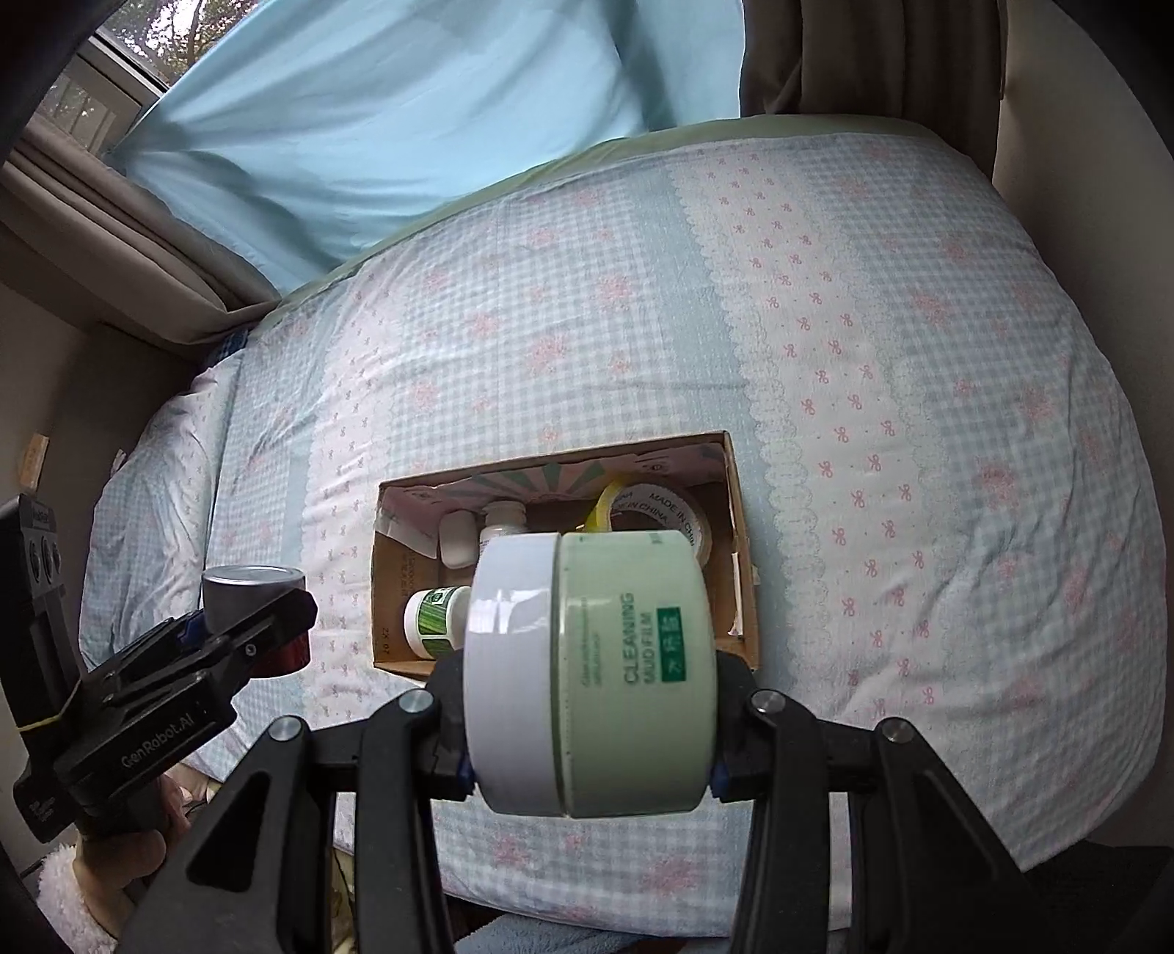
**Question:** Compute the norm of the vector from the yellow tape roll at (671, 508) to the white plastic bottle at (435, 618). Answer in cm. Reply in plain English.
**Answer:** Between the yellow tape roll at (671, 508) and the white plastic bottle at (435, 618), the distance is 22.3 cm.

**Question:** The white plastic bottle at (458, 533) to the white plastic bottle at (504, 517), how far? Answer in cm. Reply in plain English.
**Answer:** In the real scene, the white plastic bottle at (458, 533) and the white plastic bottle at (504, 517) are separated by 6.6 cm, point to point.

